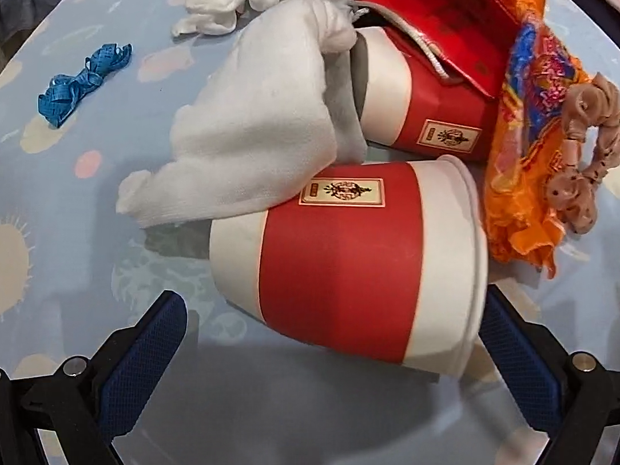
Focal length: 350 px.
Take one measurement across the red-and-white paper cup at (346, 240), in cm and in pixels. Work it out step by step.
Real size: about 6.6 cm
Edge pixels: (340, 165), (357, 356)
Apparent size = sqrt((357 - 340)^2 + (356 - 165)^2) = 192 px
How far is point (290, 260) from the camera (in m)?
0.105
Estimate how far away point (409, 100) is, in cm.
13.7
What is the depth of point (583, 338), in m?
0.116
